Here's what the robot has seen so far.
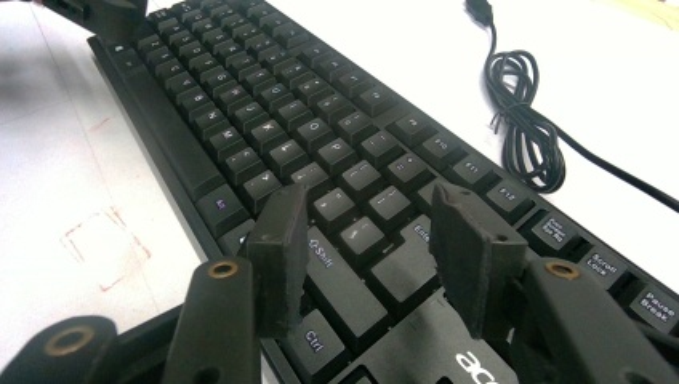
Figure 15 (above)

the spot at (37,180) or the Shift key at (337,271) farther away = The spot at (37,180).
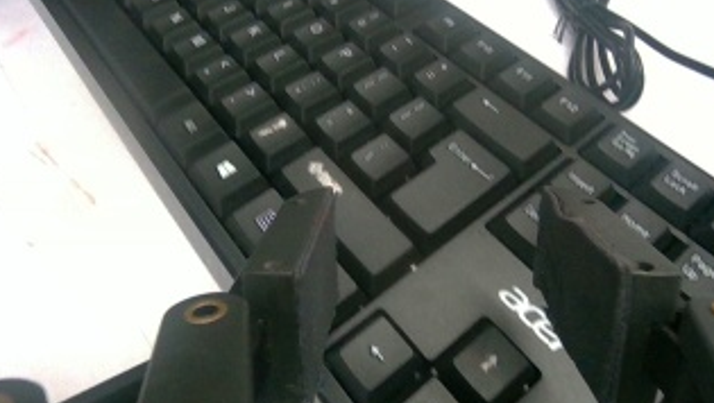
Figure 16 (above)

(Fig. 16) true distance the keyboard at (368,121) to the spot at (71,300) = 0.104 meters.
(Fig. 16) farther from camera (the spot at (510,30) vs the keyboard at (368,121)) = The spot at (510,30).
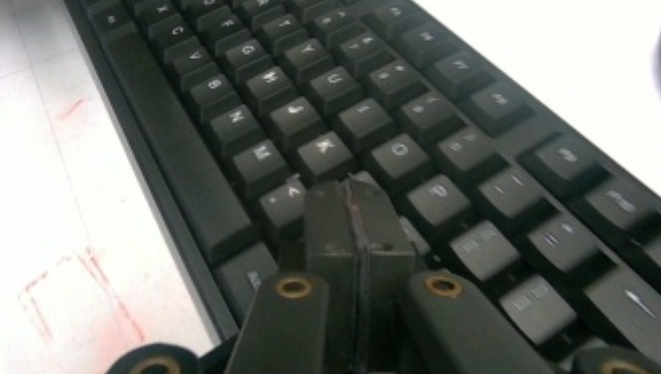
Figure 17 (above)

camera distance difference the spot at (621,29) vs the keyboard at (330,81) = 0.045 meters.
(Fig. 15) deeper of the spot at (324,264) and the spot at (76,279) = The spot at (76,279).
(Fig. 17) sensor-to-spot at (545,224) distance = 0.124 meters.
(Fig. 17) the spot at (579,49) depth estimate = 0.195 meters.
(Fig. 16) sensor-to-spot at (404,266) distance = 0.132 meters.
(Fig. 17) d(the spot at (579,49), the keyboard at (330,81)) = 0.116 meters.
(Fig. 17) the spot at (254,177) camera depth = 0.137 meters.
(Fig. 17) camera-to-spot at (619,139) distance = 0.169 meters.
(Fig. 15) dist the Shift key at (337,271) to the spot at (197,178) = 0.081 meters.
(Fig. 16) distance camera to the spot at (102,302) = 0.151 meters.
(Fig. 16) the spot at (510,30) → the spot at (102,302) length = 0.190 meters.
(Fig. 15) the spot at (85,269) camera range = 0.156 meters.
